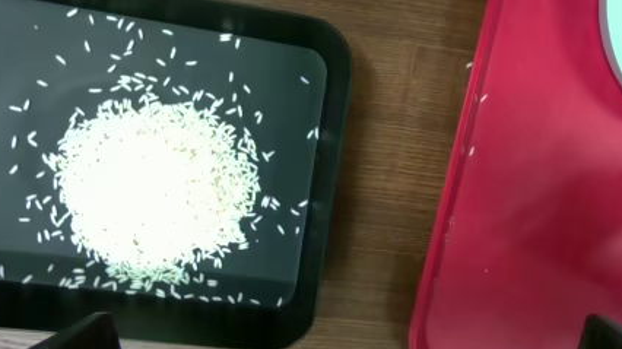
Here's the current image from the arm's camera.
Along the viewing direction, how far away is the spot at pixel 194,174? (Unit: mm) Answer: About 294 millimeters
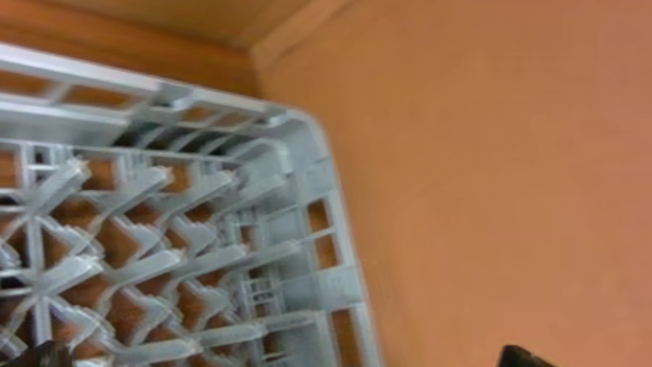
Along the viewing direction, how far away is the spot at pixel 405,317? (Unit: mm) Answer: About 421 millimeters
